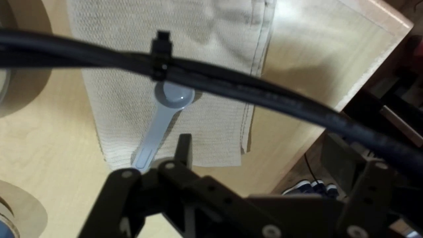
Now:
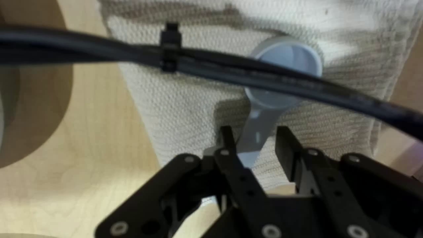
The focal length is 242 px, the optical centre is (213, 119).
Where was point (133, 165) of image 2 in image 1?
[80, 134]
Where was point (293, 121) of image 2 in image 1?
[188, 119]
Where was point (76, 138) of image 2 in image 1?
[43, 109]
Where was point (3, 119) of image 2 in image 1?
[0, 89]
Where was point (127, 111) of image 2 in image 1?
[81, 97]
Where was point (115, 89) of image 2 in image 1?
[76, 81]
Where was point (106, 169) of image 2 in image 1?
[60, 134]
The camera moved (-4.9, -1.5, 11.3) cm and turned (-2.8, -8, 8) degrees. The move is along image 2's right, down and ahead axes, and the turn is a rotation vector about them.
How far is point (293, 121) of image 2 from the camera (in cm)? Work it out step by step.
Same point in image 1: (188, 119)
Lens distortion: small
Without the rotation = (188, 119) rotated by (2.8, 8, -8) degrees = (221, 108)
Parallax in x = 221 − 293 = -72 px
Pixels from centre = 221 − 213 = 8 px
Depth = (focal length × move right − pixels from centre × move ahead) ÷ parallax = (242 × (-4.9) − 8 × 11.3) ÷ (-72) = (-1185.8 − 90.4) ÷ (-72) = -1276.2 ÷ (-72) = 17.7 cm
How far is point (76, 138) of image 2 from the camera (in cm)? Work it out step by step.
Same point in image 1: (43, 109)
Lens distortion: small
Without the rotation = (43, 109) rotated by (2.8, 8, -8) degrees = (88, 118)
Parallax in y = 118 − 138 = -20 px
Pixels from centre = 118 − 119 = -1 px
Depth = (focal length × move down − pixels from centre × move ahead) ÷ parallax = (242 × (-1.5) − (-1) × 11.3) ÷ (-20) = (-363 − (-11.3)) ÷ (-20) = -351.7 ÷ (-20) = 17.6 cm
